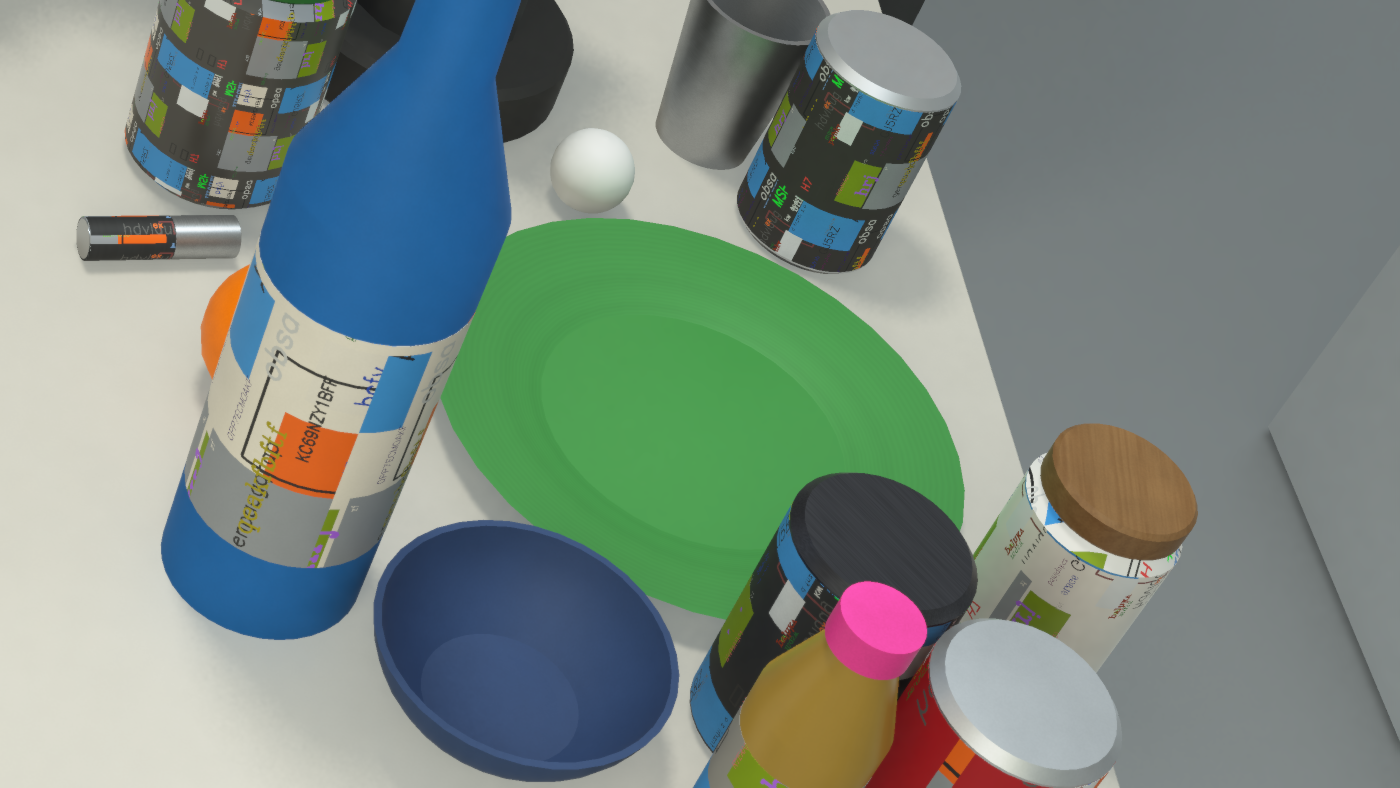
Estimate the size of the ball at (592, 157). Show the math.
Physical size ≈ 3.9 cm
Opposite edges: (592, 128), (592, 213)
Size in the image = 213 − 128 = 85 px
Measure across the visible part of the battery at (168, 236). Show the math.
Physical size ≈ 6.7 cm
Opposite edges: (76, 238), (240, 236)
Size in the image = √((240 − 76)² + (238 − 236)²) = 164 px
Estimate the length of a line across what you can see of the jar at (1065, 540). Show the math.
Physical size ≈ 6.7 cm
Opposite edges: (1007, 502), (1151, 595)
Size in the image = √((1151 − 1007)² + (595 − 502)²) = 171 px
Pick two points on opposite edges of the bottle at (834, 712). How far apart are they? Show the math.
Physical size ≈ 4.8 cm
Opposite edges: (763, 670), (890, 745)
Size in the image = √((890 − 763)² + (745 − 670)²) = 147 px
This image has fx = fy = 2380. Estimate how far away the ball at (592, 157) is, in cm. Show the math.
Distance from the camera = focal length × physical size / size in the image = 2380 × 3.9 / 85 = 109.2 cm
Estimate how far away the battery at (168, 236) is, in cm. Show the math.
Distance from the camera = focal length × physical size / size in the image = 2380 × 6.7 / 164 = 97.2 cm
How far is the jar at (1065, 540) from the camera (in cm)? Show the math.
Distance from the camera = focal length × physical size / size in the image = 2380 × 6.7 / 171 = 93.3 cm
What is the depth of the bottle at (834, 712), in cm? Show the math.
Distance from the camera = focal length × physical size / size in the image = 2380 × 4.8 / 147 = 77.7 cm
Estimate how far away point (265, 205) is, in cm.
104.0
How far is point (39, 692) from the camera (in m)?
0.81
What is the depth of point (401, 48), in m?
0.73
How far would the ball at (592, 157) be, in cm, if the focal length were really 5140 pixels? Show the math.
Distance from the camera = focal length × physical size / size in the image = 5140 × 3.9 / 85 = 235.8 cm
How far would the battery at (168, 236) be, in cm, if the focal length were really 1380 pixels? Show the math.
Distance from the camera = focal length × physical size / size in the image = 1380 × 6.7 / 164 = 56.4 cm
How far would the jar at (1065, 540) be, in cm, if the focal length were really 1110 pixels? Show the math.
Distance from the camera = focal length × physical size / size in the image = 1110 × 6.7 / 171 = 43.5 cm
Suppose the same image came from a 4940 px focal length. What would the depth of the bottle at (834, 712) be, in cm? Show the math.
Distance from the camera = focal length × physical size / size in the image = 4940 × 4.8 / 147 = 161.3 cm
